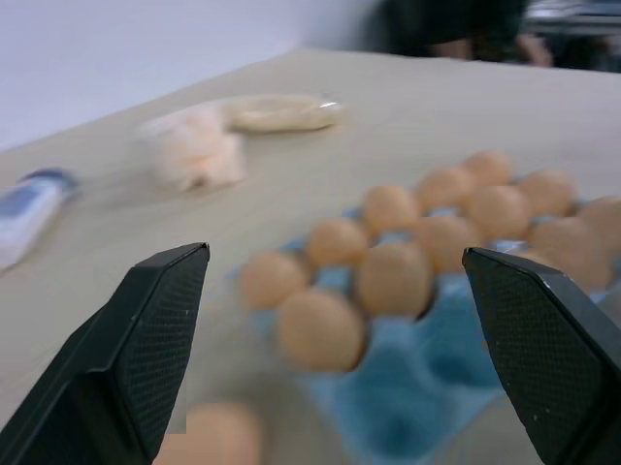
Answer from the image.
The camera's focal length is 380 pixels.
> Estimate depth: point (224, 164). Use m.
~0.369 meters.
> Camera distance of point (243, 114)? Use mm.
~472 millimeters.
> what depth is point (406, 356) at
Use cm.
~16.2 centimeters.
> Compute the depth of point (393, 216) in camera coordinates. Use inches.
~9.5 inches.
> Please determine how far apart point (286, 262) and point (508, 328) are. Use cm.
~13.8 centimeters.
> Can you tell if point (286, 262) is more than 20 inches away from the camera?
No.
